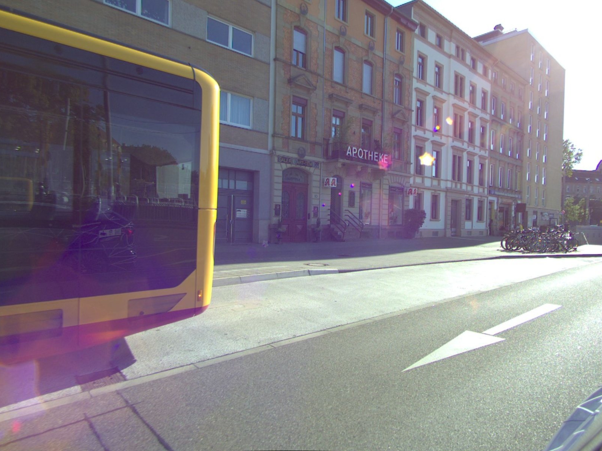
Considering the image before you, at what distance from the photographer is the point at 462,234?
33.0m

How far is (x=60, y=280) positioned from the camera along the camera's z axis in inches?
134

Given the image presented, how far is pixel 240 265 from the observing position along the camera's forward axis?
9.27m

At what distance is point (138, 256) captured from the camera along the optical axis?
3.82 meters

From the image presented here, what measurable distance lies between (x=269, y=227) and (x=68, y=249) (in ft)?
51.7

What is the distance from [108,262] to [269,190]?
15.7 meters

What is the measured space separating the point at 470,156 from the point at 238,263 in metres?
30.6

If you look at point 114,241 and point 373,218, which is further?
point 373,218

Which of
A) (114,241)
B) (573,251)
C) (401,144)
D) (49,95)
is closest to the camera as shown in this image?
(49,95)

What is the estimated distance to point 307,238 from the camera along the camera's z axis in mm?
21190

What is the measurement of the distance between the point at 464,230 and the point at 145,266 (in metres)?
33.7

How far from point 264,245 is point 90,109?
13.7 m

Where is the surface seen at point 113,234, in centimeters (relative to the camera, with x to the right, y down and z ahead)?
(-186, 9, 366)

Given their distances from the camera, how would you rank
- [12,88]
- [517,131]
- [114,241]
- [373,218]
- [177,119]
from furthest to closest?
[517,131] → [373,218] → [177,119] → [114,241] → [12,88]

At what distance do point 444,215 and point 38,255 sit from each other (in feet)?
104

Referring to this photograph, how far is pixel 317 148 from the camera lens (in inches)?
830

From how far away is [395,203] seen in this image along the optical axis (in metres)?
27.6

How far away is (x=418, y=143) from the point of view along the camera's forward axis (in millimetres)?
28657

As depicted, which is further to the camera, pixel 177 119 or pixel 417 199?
pixel 417 199

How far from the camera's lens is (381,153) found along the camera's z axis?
23.4m

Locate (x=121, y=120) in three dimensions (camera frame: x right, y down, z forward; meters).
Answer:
(-1.86, -1.04, 3.79)

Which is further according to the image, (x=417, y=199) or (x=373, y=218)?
(x=417, y=199)

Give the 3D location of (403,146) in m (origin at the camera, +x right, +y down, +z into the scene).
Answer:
(7.36, -5.46, 26.92)
